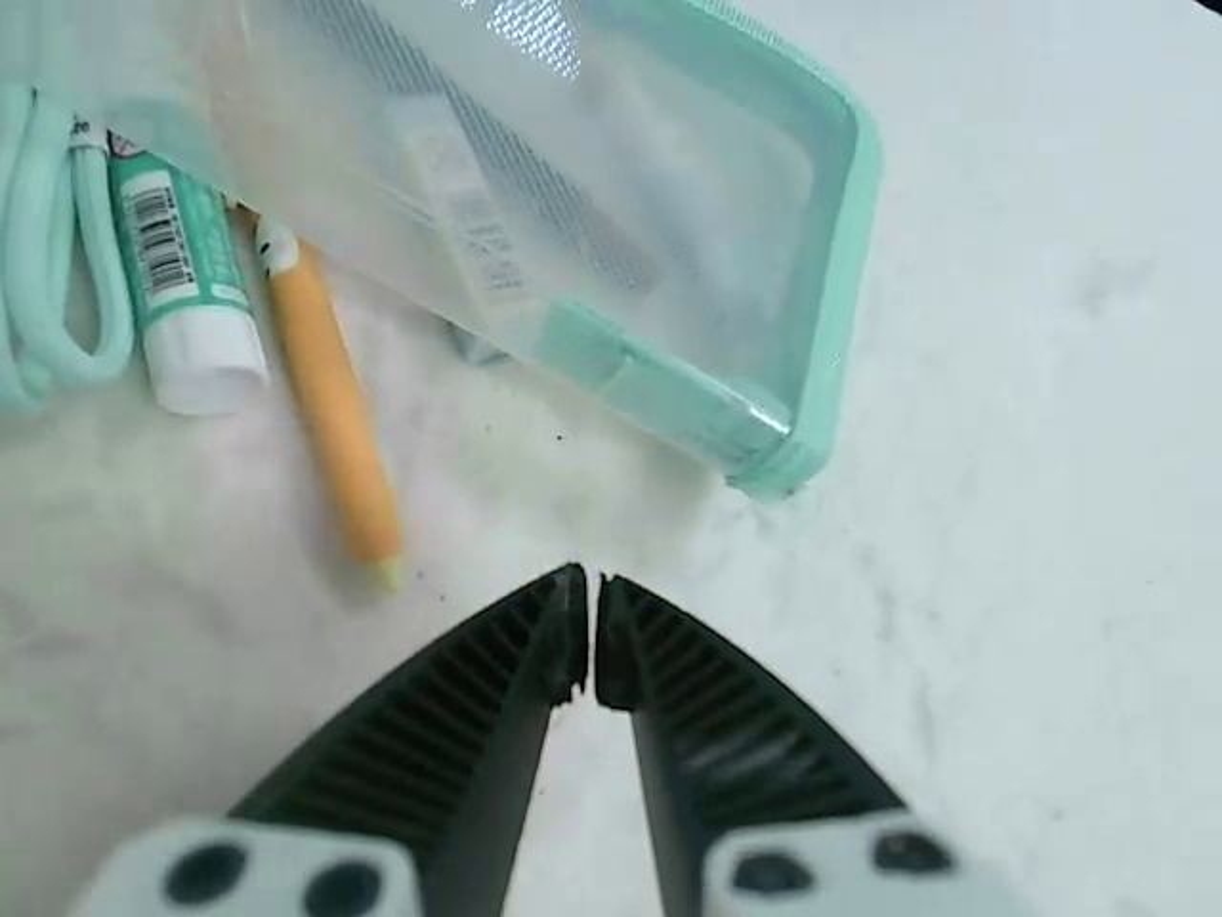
| the yellow pen longest visible dimension | 2.6 inches |
| the yellow pen width (real) | 0.5 inches |
| estimated 3D distance, the white glue stick near (182, 285) to the yellow pen near (335, 423) | 1.4 inches |
